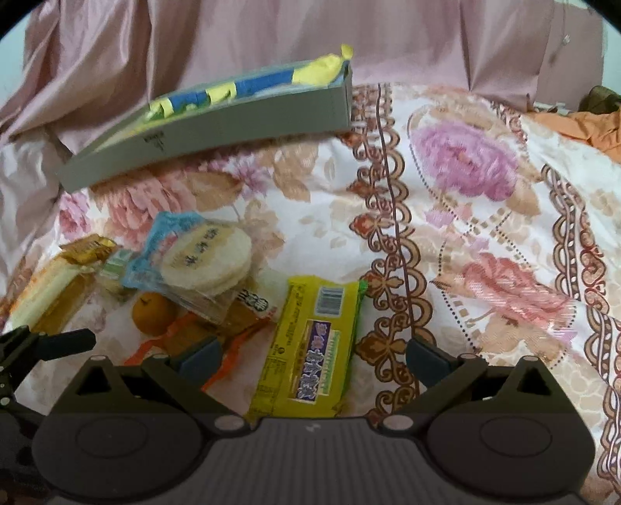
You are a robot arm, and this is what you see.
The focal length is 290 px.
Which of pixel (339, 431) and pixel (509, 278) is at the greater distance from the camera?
pixel (509, 278)
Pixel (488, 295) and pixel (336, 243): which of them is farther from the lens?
pixel (336, 243)
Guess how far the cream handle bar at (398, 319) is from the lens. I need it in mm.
not found
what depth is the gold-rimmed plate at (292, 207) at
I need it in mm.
not found
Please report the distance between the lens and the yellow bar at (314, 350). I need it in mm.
165 millimetres
